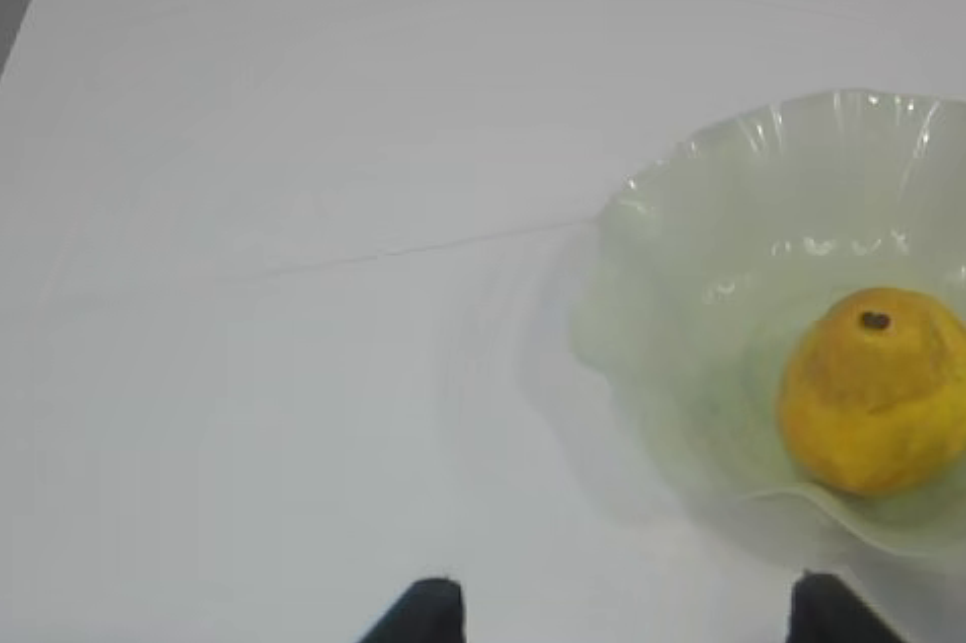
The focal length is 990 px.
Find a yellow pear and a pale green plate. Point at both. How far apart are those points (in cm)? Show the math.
Yellow pear: at (885, 386), depth ≈ 31.6 cm
Pale green plate: at (800, 203), depth ≈ 43.1 cm
Offset in the image plane ≈ 7.9 cm
Depth offset = 43.1 − 31.6 = 11.5 cm
Straight-line distance = √(offset in the image plane² + depth offset²) = √(7.9² + 11.5²) = 14.0 cm
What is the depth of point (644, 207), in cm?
40.4
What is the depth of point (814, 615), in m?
0.105
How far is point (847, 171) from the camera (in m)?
0.428
